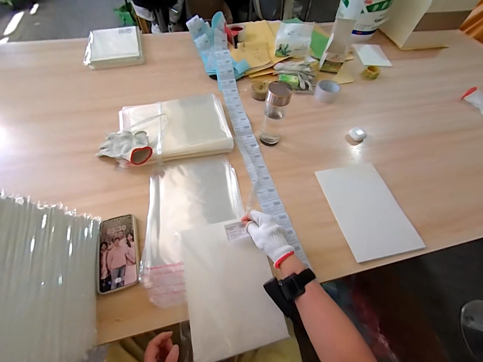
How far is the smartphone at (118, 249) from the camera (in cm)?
46.2
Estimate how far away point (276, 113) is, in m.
0.570
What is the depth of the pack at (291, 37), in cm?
86.2
